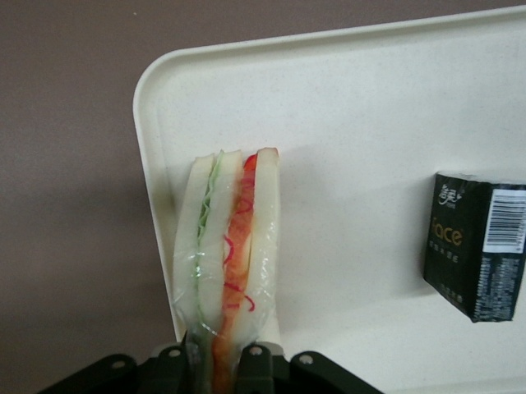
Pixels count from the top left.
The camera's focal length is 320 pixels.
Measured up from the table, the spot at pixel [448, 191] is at 0.8 inches.
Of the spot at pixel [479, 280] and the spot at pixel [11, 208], the spot at pixel [11, 208] is lower.
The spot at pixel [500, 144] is 0.0 inches above the table.
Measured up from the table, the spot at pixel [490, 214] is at 2.0 inches.
